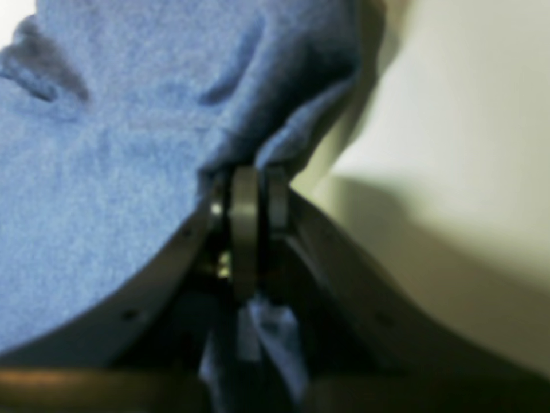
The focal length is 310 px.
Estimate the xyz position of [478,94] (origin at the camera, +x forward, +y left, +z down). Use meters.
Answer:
(0.095, -0.059, -0.033)

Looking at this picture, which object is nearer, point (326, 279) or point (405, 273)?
point (326, 279)

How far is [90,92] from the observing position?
155mm

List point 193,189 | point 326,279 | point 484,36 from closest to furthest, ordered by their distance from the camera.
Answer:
point 326,279
point 484,36
point 193,189

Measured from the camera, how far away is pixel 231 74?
4.73 inches

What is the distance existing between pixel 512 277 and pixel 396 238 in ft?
0.105

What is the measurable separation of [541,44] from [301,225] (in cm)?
8.1

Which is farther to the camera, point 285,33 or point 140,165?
point 140,165

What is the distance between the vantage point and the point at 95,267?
160 millimetres

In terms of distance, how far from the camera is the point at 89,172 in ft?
0.517

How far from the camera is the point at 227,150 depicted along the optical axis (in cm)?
11.5

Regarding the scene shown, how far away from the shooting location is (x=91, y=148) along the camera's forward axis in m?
0.152

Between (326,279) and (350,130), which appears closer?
(326,279)

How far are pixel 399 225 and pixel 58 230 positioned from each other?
17.7 centimetres

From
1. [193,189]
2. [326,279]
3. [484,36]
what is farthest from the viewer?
[193,189]

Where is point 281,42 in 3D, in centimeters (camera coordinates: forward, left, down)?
(10.1, -0.2, -5.3)

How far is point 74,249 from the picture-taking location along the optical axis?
0.166 m

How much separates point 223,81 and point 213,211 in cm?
5.8

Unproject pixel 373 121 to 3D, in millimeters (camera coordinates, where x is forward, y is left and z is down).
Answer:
(108, -33, -28)

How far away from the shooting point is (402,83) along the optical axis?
0.104 m

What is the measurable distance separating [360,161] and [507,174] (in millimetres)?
41

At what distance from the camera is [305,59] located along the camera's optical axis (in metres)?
0.104
